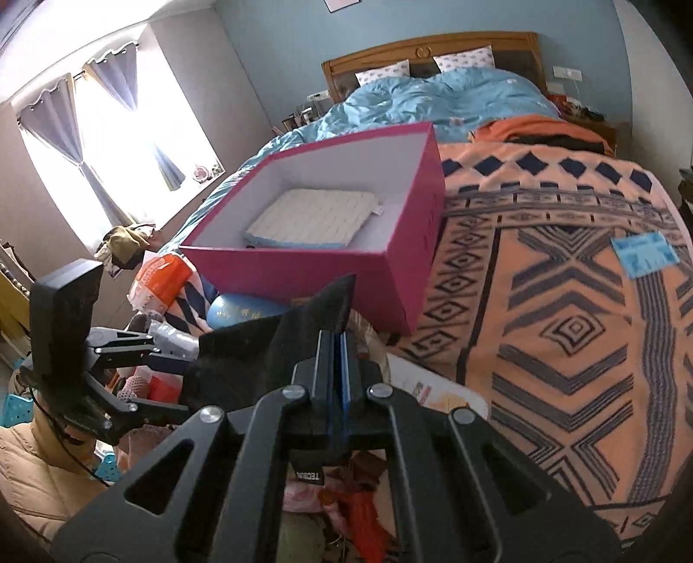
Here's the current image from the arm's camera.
[INFO] depth at the surface at (x=214, y=276): 1 ft
[INFO] the surface at (x=228, y=76) range from camera: 7 ft
[INFO] camera proximity the surface at (x=241, y=121) vs the surface at (x=405, y=261): the surface at (x=405, y=261)
